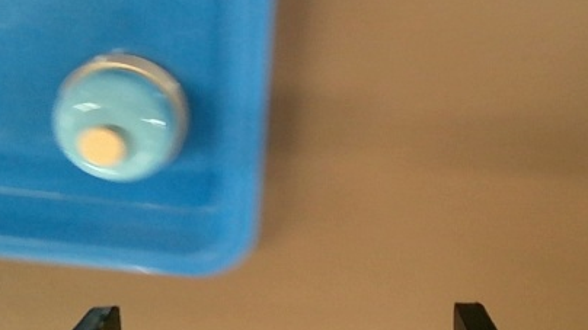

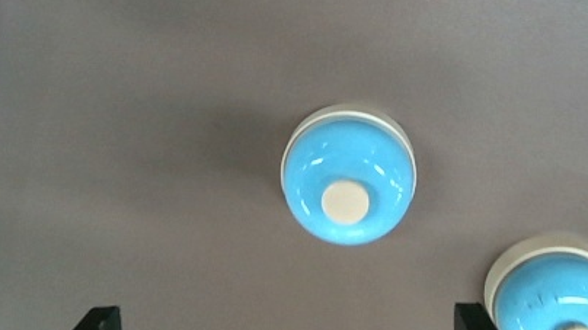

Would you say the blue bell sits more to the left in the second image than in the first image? no
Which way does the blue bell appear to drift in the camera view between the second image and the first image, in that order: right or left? left
